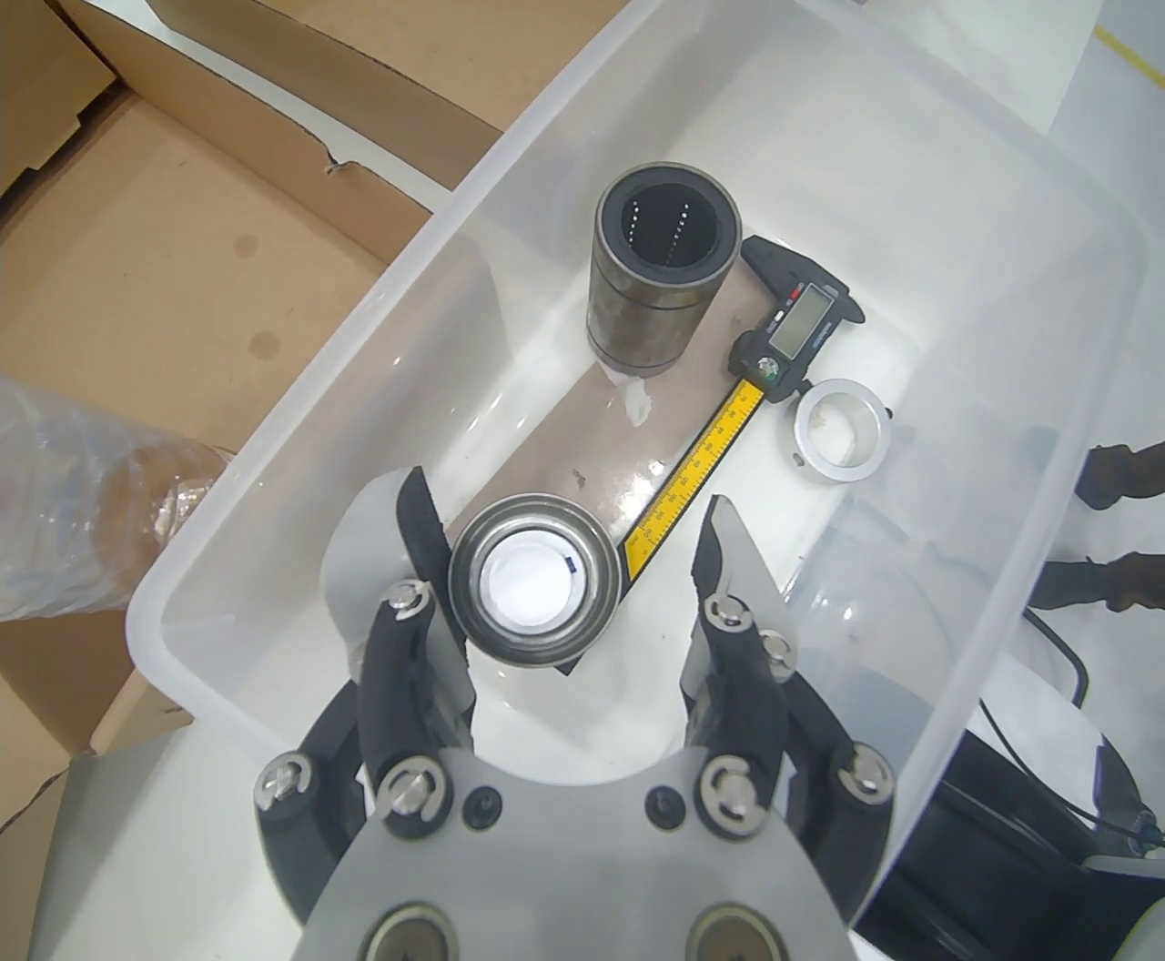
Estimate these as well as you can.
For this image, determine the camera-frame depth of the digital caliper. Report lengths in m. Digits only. 0.204
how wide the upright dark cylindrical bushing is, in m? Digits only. 0.046
